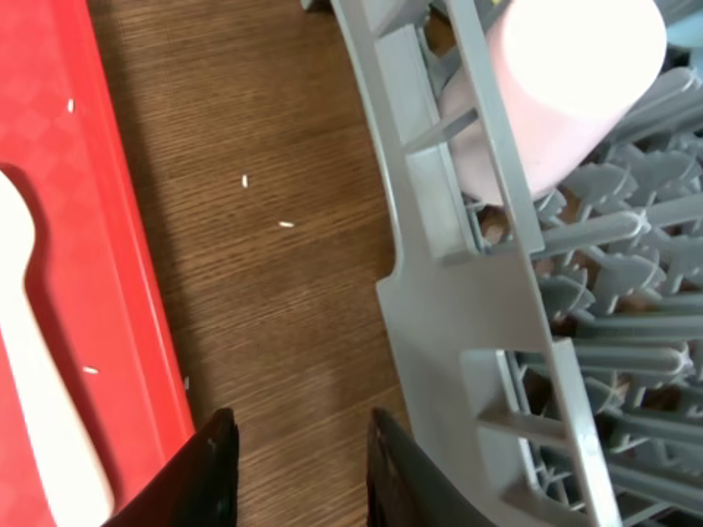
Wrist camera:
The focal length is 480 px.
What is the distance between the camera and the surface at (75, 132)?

Depth: 8.0 inches.

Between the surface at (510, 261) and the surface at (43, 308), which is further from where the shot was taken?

The farther one is the surface at (43, 308).

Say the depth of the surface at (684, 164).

Looks like 11.3 inches.

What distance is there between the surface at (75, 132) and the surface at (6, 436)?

Looks like 5.3 inches.

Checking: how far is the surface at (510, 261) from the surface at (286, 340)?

Looks like 4.4 inches.

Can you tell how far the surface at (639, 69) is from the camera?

6.9 inches.

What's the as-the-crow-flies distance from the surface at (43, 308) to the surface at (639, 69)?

Roughly 9.7 inches.

